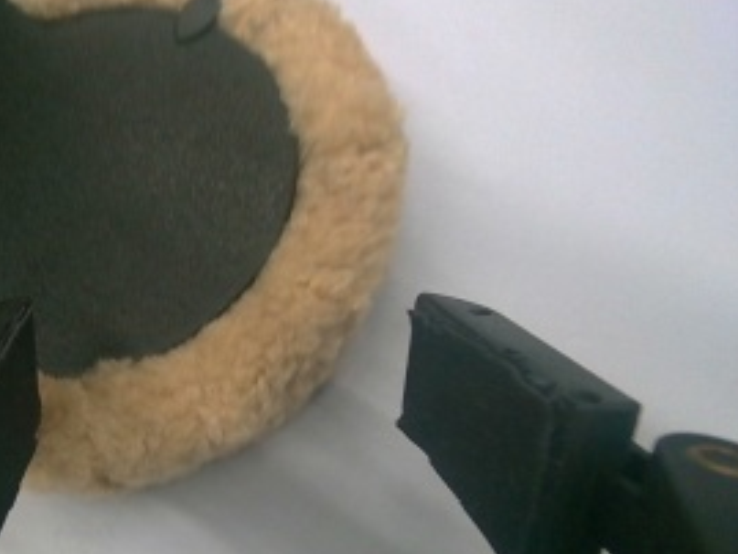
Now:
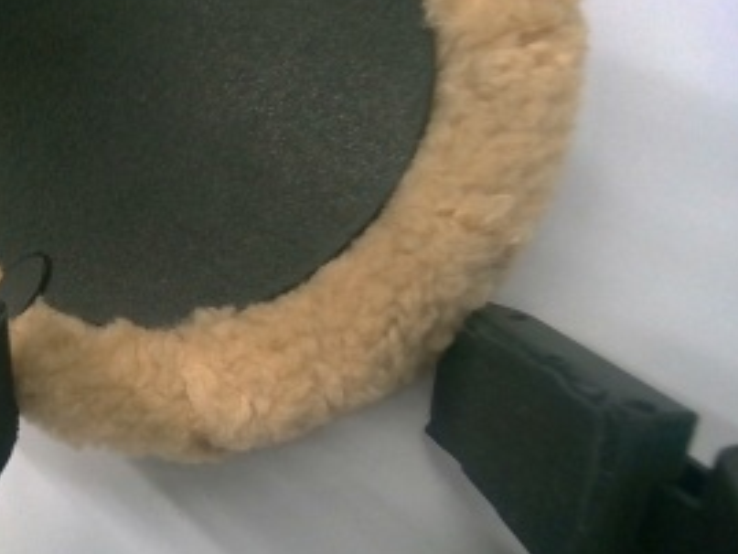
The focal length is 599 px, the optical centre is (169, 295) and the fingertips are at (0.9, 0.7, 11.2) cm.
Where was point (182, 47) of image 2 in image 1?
[92, 134]
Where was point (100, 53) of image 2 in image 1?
[19, 133]
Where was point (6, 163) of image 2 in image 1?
out of view
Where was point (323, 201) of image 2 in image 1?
[208, 271]
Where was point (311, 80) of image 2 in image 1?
[199, 170]
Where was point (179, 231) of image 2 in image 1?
[85, 293]
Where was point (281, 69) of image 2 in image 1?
[175, 159]
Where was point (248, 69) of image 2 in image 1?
[147, 157]
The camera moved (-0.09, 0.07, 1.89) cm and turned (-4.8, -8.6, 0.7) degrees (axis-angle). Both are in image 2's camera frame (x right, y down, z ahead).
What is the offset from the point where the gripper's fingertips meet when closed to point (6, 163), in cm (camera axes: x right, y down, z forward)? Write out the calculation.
In image 1: out of view, so can't triangulate
Estimated depth ≈ 10.8 cm
Right of the camera = (x - centre x) * depth / focal length = (6 - 169) * 10.8 / 599 = -2.9 cm
Down from the camera = (y - centre y) * depth / focal length = (163 - 295) * 10.8 / 599 = -2.4 cm
From the fingertips = (right, down, depth) - fingertips = (-2.9, -2.4, 10.8) - (0.9, 0.7, 11.2) = (-3.8, -3.1, -0.4) cm
Between the fingers? no
